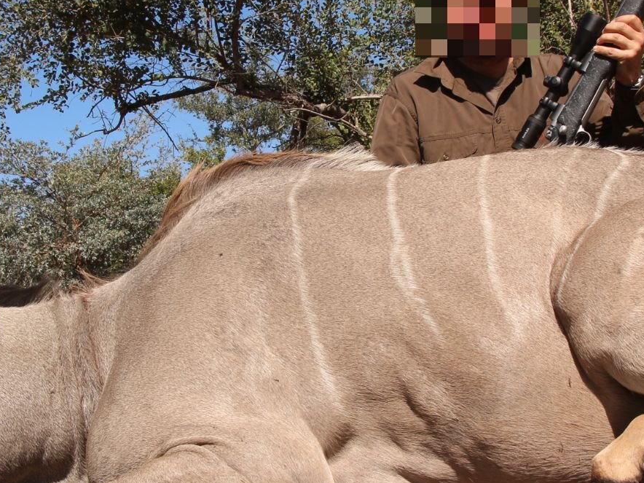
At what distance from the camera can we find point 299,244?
3568 millimetres

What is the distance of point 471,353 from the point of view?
10.5 ft

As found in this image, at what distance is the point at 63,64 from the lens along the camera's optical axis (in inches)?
376

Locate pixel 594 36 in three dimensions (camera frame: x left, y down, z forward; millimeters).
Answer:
(-1139, -860, 4155)

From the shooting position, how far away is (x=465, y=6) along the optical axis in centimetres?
460

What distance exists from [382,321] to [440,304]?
200 millimetres

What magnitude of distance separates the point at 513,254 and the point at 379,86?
6175 mm

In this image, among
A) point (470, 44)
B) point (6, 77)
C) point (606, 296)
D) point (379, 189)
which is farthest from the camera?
point (6, 77)

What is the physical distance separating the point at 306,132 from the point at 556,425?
7497 millimetres

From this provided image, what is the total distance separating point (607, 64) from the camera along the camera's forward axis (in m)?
4.03

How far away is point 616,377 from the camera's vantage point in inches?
120

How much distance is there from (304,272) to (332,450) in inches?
24.1

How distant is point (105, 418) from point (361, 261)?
104cm

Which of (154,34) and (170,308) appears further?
(154,34)

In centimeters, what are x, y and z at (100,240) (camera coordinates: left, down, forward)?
(233, -2, 1049)

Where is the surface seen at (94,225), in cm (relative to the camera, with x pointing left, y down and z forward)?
(244, -17, 1069)

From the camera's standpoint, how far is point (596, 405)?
315 centimetres

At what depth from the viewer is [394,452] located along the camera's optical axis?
11.1ft

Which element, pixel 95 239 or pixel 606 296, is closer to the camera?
pixel 606 296

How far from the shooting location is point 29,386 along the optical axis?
146 inches

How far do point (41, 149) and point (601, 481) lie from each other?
926 centimetres

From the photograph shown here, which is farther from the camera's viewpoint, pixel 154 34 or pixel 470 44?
pixel 154 34

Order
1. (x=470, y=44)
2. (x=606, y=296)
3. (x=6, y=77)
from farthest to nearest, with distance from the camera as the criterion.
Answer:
(x=6, y=77) → (x=470, y=44) → (x=606, y=296)
